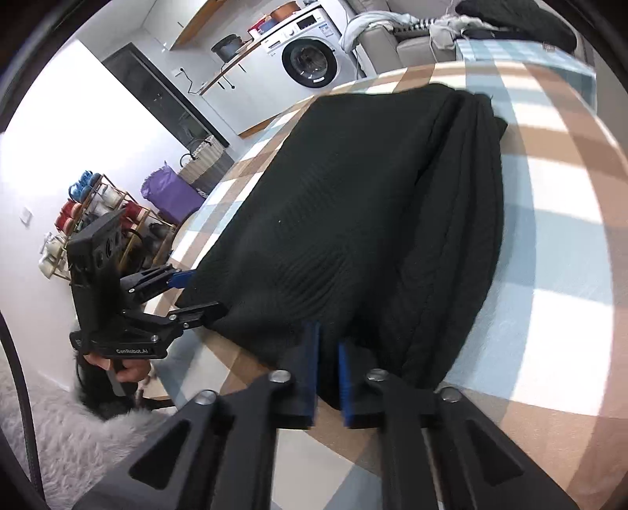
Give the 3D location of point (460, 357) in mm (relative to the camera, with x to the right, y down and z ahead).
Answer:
(71, 44, 106)

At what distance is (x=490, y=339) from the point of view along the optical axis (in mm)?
101

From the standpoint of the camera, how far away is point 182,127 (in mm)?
2278

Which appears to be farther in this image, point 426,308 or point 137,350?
point 137,350

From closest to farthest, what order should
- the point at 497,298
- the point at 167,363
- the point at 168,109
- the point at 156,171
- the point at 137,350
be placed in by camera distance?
1. the point at 497,298
2. the point at 137,350
3. the point at 167,363
4. the point at 156,171
5. the point at 168,109

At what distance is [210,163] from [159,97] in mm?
1973

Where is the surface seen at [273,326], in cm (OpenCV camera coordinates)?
(-3.5, 3.7, 16.1)

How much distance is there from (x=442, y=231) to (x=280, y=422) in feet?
0.402

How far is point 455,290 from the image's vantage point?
4.56 inches

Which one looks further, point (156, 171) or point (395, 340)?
point (156, 171)

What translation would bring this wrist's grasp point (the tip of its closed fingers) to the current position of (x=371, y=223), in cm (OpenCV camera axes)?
(2.7, -6.6, 1.1)

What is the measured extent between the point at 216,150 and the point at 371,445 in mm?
1717

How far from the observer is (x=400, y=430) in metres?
0.053

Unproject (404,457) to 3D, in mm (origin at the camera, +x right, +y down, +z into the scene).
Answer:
(19, 45, 43)

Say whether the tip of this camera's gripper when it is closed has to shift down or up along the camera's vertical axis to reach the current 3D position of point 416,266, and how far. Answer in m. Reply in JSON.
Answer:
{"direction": "up", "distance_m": 0.039}

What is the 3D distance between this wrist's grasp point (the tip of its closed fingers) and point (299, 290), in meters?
0.042

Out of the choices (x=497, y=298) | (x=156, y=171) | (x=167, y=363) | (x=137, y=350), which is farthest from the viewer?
(x=156, y=171)

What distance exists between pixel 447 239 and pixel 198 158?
5.381 ft

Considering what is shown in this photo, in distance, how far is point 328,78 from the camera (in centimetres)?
143.3

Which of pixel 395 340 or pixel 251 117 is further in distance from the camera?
pixel 251 117

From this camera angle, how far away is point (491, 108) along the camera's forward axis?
0.148 m

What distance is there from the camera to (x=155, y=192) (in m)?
1.281

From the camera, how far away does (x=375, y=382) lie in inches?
2.93

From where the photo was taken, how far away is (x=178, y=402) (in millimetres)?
196

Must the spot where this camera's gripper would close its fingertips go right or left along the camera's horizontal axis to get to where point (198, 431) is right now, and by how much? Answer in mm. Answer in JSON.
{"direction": "left", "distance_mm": 36}

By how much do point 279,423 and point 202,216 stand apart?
46.0cm

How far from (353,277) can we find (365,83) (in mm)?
485
